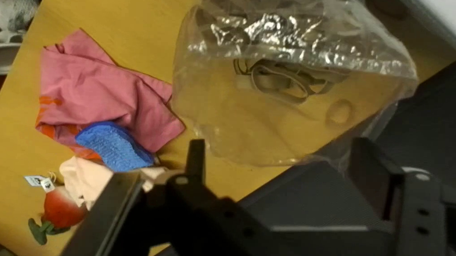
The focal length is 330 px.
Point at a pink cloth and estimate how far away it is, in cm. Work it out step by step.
Position in the image: (93, 92)
Edges: (41, 68), (164, 144)
Apparent size = √((164 - 41)² + (144 - 68)²) = 145 px
True size ≈ 21.0 cm
Distance from the camera = focal length × true size / apparent size = 330 × 21.0 / 145 = 47.8 cm
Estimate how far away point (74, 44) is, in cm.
45.8
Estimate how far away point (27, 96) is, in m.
0.535
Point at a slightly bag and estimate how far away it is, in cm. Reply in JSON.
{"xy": [251, 43], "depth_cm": 17.8}
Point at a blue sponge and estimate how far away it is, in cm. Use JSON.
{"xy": [103, 137], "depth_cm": 45.4}
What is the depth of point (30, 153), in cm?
62.1
